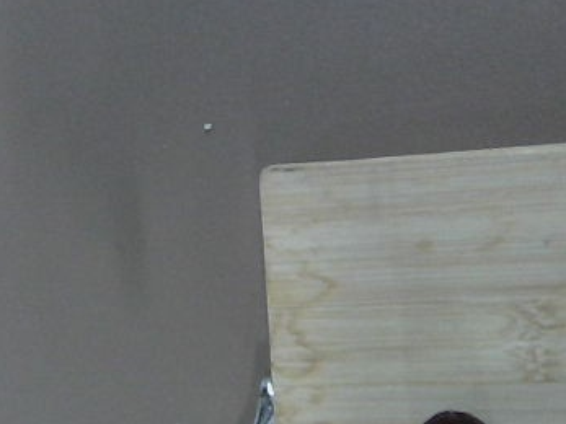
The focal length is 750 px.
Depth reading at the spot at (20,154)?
Roughly 245 millimeters

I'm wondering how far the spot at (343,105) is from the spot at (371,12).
Roughly 29 millimeters

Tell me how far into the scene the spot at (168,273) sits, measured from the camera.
Roughly 237 millimeters

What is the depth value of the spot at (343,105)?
Roughly 227 millimeters

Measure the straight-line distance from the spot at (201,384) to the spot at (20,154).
Roughly 94 millimeters

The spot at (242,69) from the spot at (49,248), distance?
Roughly 85 millimeters

